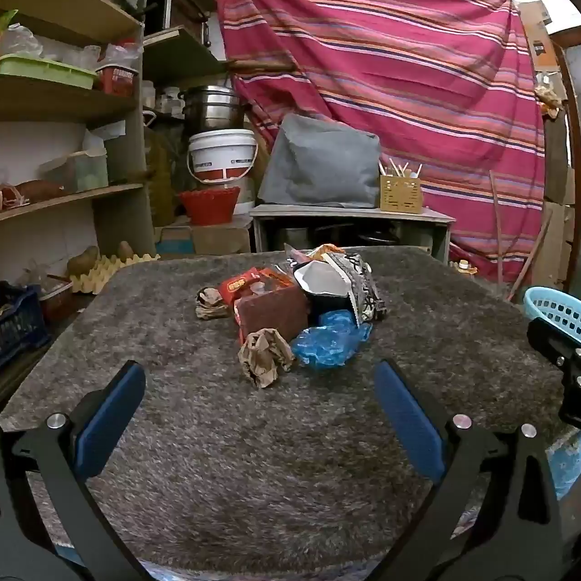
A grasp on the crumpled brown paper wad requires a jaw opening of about 5.0 centimeters.
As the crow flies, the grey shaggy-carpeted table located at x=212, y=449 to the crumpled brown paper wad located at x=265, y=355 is 10.2 centimeters.
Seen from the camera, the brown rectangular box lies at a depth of 31.0 centimeters.
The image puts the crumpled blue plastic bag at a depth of 23.7 centimeters.
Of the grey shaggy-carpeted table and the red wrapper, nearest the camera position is the grey shaggy-carpeted table.
